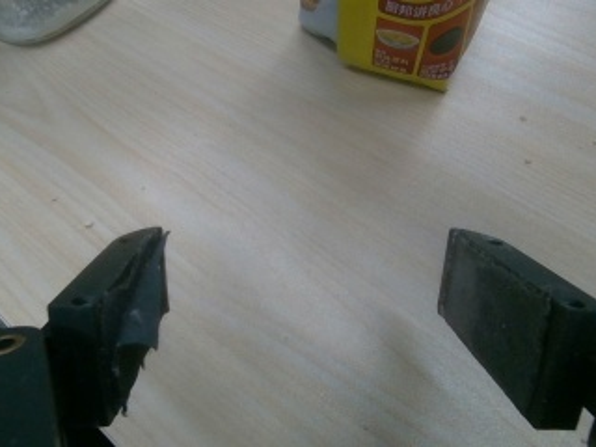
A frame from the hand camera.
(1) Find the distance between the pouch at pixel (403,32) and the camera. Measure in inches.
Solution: 5.8 inches
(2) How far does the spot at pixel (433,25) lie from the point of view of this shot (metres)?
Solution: 0.144 metres
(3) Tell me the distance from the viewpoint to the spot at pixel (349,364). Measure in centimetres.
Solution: 12.0 centimetres
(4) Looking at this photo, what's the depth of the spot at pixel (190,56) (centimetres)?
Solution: 18.2 centimetres
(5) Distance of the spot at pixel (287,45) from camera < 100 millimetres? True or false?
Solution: False
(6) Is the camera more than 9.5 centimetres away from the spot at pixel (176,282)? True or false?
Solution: True
